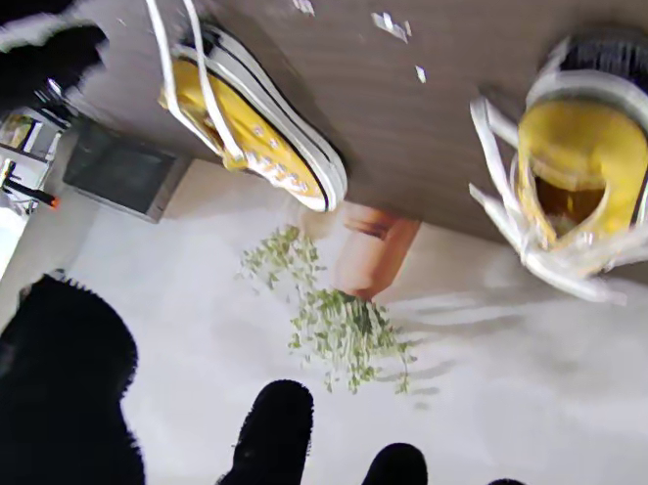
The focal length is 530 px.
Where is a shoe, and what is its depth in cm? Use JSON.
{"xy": [223, 97], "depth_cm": 41.6}
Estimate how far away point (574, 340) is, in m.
0.487
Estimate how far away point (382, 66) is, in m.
0.351
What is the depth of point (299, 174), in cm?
52.5
